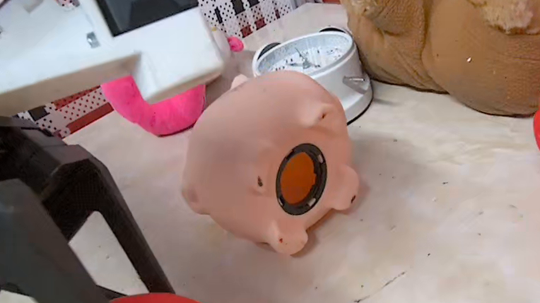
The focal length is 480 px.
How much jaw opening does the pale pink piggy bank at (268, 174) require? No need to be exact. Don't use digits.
Eleven centimetres.
